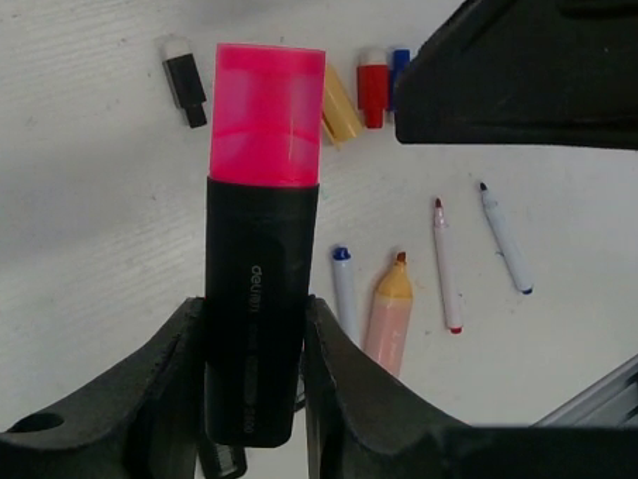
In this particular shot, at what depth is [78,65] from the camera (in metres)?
0.232

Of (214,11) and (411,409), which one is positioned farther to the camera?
(214,11)

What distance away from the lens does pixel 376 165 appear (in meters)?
0.310

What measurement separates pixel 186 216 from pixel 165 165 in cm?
2.7

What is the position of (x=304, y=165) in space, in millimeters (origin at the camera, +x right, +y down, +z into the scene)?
(-3, -18, 130)

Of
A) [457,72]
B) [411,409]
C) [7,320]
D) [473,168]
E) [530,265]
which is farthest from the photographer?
[530,265]

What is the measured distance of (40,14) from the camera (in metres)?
0.221

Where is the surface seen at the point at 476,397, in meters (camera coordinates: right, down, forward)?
(0.106, 0.107, 0.382)

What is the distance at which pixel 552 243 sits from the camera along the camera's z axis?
38.5 cm

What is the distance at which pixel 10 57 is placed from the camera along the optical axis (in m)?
0.220

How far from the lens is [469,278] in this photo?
14.07 inches

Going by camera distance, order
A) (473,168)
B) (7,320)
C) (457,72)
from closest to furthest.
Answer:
(457,72) < (7,320) < (473,168)

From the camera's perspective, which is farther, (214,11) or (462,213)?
(462,213)

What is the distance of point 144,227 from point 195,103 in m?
0.064

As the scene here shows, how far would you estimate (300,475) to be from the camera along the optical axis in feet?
1.081

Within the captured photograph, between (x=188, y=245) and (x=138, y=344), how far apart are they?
0.179 feet

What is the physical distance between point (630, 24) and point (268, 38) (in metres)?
0.203

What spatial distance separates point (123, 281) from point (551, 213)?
0.280m

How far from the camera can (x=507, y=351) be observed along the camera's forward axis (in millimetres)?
387

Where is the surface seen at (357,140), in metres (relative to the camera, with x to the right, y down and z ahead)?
(0.021, -0.055, 0.301)

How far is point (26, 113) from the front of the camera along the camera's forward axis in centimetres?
22.7

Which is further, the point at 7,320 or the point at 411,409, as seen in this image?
the point at 7,320

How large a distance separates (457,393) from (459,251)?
0.320ft
